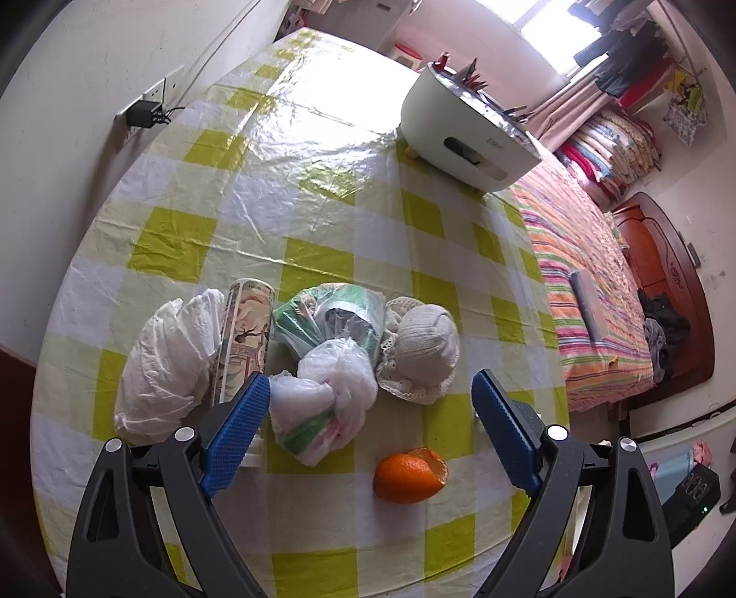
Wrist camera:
Weighing the surface at (359, 193) against the surface at (601, 286) for camera distance, the nearer is the surface at (359, 193).
The depth of the surface at (216, 227) exceeds that of the surface at (147, 316) by 5 cm.
The distance from the camera to the surface at (413, 348) is 18 cm.
The surface at (342, 267) has a depth from the camera of 23 cm.
The estimated depth of the surface at (241, 107) from the camera is 25 cm.
